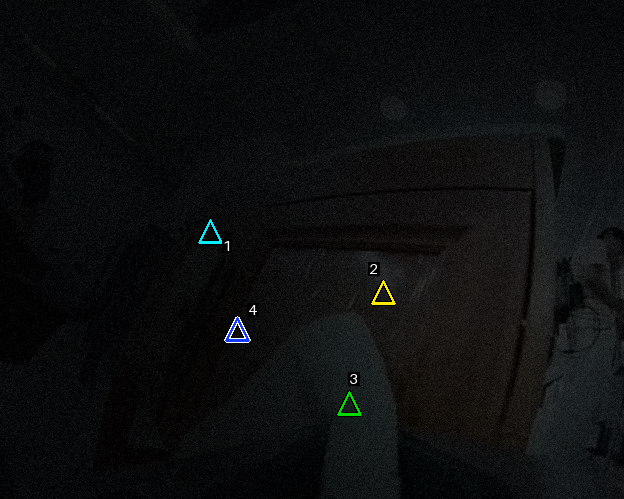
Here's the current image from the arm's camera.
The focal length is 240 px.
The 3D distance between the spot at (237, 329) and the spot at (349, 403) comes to 16.0 cm.
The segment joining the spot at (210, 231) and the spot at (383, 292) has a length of 33.7 cm.
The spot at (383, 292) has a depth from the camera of 14.2 cm.
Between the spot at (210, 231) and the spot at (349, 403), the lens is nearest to the spot at (349, 403).
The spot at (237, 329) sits 20.7 cm from the camera.
